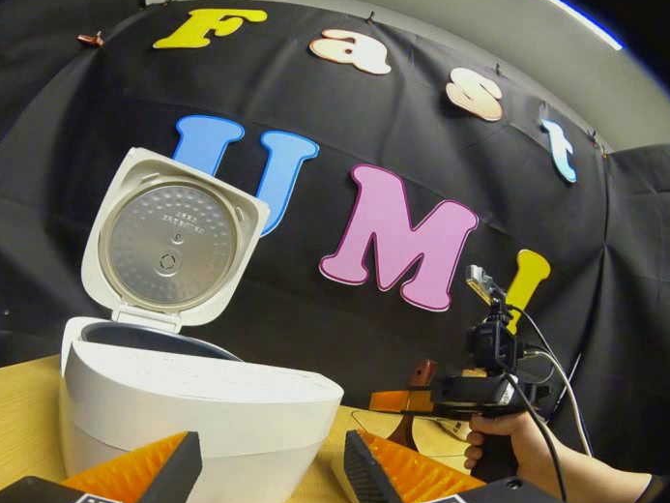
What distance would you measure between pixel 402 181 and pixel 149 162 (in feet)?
1.830

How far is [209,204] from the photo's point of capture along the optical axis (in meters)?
0.407

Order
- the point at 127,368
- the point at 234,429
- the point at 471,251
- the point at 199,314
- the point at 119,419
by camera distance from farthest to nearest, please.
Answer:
the point at 471,251, the point at 199,314, the point at 234,429, the point at 127,368, the point at 119,419

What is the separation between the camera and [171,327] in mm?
392

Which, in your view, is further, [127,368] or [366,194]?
[366,194]

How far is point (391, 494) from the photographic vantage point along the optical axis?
71 millimetres

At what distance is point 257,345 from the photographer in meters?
0.665

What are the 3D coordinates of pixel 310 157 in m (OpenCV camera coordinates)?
(-0.047, -0.247, 0.683)

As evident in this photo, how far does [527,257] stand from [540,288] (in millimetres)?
113

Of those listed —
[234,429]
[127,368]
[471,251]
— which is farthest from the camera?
[471,251]

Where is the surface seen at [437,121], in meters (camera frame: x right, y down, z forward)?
(0.301, -0.420, 0.775)

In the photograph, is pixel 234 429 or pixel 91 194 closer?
pixel 234 429

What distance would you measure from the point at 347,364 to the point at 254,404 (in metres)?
0.597

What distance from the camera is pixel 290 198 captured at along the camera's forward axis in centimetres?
66.6

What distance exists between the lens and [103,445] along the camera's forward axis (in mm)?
102

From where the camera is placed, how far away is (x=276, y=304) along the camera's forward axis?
2.185ft

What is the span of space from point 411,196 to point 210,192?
48.3 cm

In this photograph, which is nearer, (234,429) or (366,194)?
(234,429)

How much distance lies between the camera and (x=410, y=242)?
0.708 meters

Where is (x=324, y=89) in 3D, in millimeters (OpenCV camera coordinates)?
(-4, -486, 716)

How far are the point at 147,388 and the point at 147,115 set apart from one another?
756 mm

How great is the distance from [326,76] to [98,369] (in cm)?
87.1

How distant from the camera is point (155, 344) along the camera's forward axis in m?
0.341
